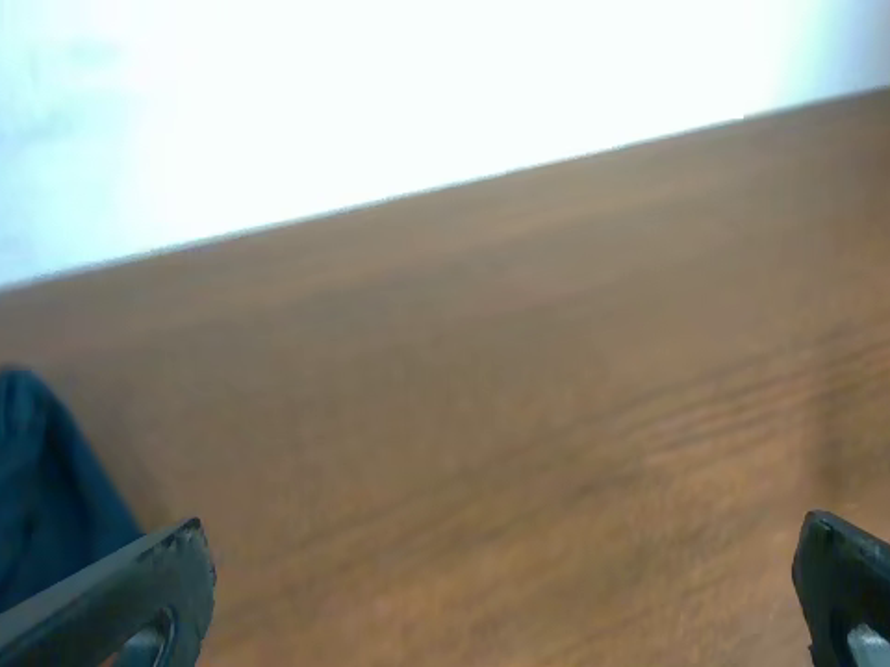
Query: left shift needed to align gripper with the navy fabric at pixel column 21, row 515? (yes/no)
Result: Yes.
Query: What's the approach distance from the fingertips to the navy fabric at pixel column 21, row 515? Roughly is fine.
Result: Approx. 131 millimetres.
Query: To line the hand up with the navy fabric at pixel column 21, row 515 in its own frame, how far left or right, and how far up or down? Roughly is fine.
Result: Left: 217 millimetres, down: 117 millimetres.
